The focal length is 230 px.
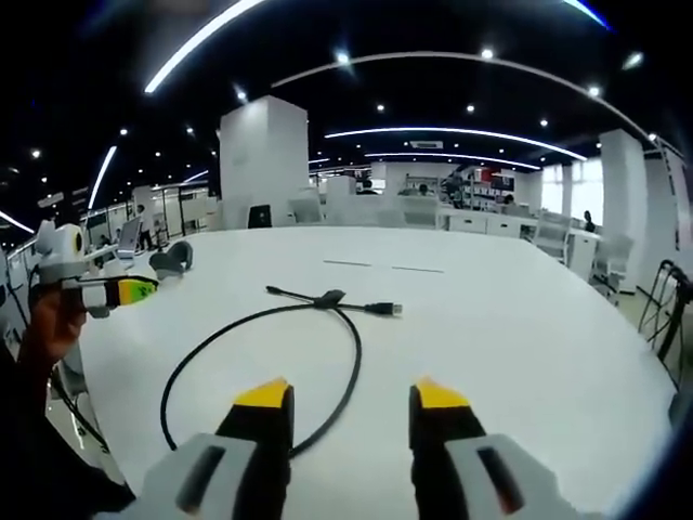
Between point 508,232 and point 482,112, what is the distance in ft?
9.83

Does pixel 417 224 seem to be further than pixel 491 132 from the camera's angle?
No

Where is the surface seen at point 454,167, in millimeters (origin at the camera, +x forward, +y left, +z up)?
(5073, -2774, 2844)

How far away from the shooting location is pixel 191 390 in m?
0.17

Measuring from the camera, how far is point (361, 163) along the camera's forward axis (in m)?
5.29

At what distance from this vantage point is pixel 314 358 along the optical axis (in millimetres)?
235

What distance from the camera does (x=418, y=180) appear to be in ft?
17.34

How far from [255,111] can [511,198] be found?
4758 millimetres

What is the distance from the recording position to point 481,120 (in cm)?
332.0

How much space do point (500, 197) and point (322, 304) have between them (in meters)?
5.37

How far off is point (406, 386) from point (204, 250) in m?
0.98

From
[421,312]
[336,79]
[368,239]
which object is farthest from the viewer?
[336,79]

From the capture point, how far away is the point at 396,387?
0.19m

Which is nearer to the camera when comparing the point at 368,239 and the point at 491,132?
the point at 368,239

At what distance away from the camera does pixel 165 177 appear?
400.5cm

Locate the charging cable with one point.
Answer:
(357, 363)

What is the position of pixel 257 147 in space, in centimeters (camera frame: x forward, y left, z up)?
(249.3, 121.1, 168.0)

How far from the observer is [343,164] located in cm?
531.3
